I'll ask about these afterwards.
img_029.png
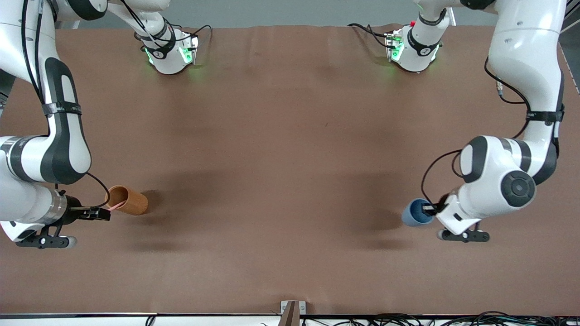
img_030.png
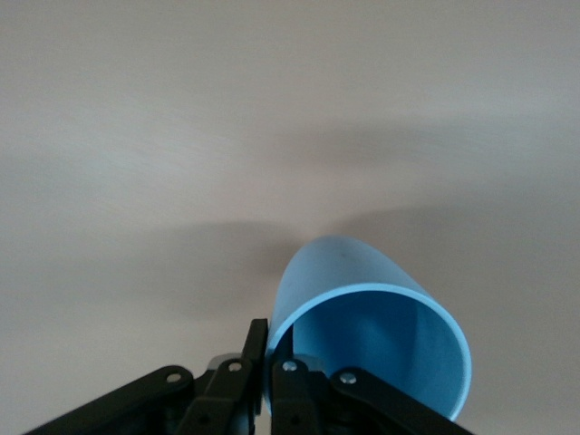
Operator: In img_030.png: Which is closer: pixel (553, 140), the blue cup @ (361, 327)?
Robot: blue cup @ (361, 327)
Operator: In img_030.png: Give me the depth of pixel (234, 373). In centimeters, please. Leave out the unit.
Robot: 11.4
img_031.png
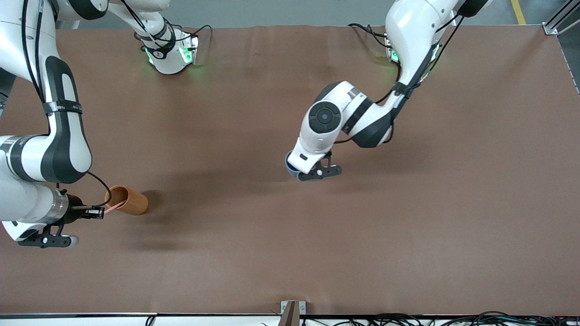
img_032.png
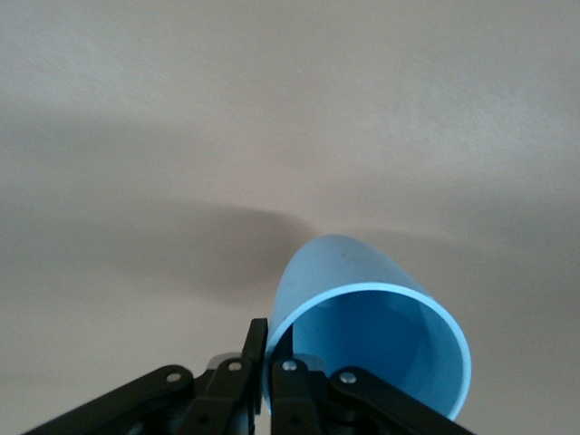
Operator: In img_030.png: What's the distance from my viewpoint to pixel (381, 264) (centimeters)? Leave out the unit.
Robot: 17.6
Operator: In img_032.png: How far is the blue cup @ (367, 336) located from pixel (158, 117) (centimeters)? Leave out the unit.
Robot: 20.4
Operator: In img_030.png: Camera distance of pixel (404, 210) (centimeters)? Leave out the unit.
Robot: 27.7
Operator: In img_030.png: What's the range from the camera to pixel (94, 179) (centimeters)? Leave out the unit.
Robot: 26.2
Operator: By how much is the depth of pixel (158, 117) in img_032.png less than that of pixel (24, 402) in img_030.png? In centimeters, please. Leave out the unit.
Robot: 4.2
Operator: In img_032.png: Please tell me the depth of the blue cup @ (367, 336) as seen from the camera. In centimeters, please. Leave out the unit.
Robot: 20.5
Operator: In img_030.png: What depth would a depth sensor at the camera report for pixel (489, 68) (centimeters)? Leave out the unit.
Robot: 26.0
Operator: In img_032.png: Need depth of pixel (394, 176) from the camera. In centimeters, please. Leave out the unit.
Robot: 26.9
